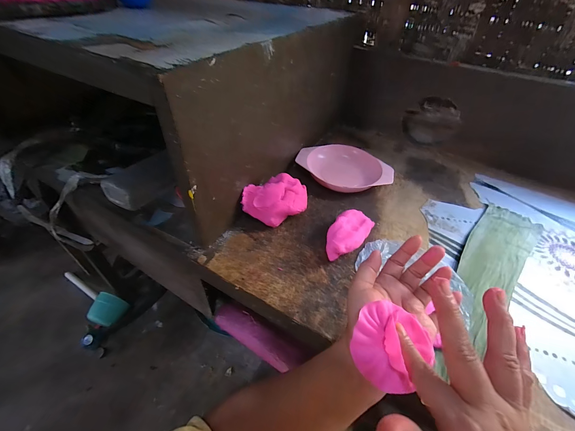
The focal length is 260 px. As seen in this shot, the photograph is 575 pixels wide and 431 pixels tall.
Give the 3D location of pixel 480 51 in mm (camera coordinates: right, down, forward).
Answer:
(471, -401, 633)

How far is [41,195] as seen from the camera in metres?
0.629

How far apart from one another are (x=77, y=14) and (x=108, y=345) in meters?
1.014

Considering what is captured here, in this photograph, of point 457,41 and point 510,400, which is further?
point 457,41

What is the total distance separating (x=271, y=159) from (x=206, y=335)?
0.853 m

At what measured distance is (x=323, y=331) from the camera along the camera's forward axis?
0.304 meters

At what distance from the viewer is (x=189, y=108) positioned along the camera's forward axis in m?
0.252

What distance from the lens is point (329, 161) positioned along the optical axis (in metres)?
0.529

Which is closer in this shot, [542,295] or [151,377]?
[542,295]

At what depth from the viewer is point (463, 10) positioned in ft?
1.990

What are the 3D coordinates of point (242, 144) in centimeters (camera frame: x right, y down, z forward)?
(-6.3, -9.8, 35.6)

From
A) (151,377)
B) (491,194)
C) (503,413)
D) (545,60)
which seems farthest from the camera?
(151,377)

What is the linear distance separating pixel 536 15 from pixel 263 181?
69.4cm

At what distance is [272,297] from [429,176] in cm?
43.5

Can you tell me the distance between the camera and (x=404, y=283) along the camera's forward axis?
274 mm

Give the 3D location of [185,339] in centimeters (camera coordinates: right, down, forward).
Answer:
(-39.6, 48.0, 100.2)

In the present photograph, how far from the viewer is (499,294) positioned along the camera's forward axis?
188mm

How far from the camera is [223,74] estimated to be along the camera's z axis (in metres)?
0.274

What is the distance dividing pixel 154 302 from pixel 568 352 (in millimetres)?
1201

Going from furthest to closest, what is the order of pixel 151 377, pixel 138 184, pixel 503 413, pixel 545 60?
1. pixel 151 377
2. pixel 545 60
3. pixel 138 184
4. pixel 503 413

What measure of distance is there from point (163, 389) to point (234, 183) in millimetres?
881

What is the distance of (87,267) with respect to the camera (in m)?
1.106

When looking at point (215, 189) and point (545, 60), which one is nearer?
point (215, 189)
